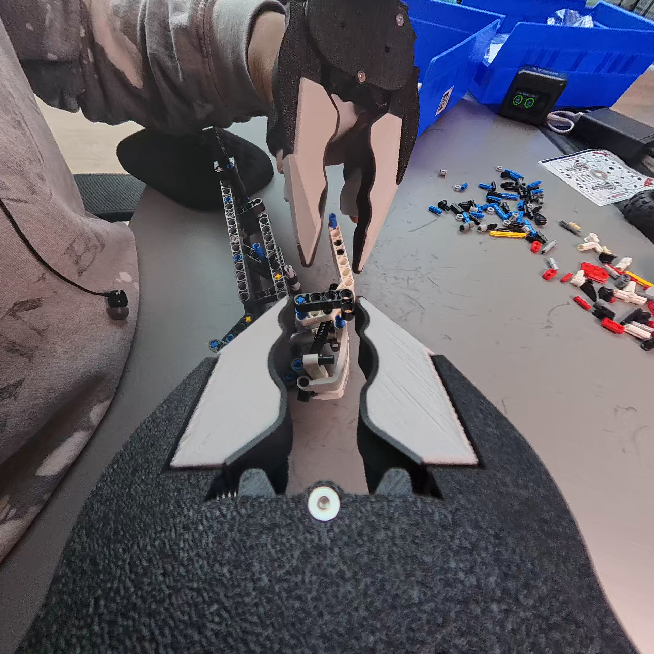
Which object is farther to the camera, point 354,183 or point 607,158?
point 607,158

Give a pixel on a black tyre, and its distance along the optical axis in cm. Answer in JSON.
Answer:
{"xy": [637, 212], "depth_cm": 32.2}

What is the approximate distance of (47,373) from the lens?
0.556 ft

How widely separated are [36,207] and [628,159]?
0.698 metres

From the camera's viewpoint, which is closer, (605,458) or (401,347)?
(401,347)

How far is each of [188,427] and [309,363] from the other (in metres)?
0.075

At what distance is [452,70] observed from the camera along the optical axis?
0.365 metres

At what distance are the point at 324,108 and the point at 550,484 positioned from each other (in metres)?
0.197

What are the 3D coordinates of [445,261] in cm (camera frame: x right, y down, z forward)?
(12.1, -6.7, 28.2)

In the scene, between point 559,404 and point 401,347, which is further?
point 559,404

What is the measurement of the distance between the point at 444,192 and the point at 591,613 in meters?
0.386

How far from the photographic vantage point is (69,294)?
183mm

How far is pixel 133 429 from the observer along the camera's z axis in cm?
18.2

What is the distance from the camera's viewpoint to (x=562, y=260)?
0.958 ft

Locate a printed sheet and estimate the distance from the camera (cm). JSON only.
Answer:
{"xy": [598, 177], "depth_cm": 38.1}

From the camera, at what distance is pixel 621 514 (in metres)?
0.172

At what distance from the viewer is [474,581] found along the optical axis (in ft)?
0.139

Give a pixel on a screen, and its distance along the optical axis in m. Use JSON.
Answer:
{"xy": [530, 92], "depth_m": 0.433}

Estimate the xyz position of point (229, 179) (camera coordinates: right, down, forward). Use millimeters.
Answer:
(-70, -106, 198)

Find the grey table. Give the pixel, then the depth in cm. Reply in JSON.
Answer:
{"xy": [460, 354], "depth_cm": 22.6}

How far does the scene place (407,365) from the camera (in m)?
0.090
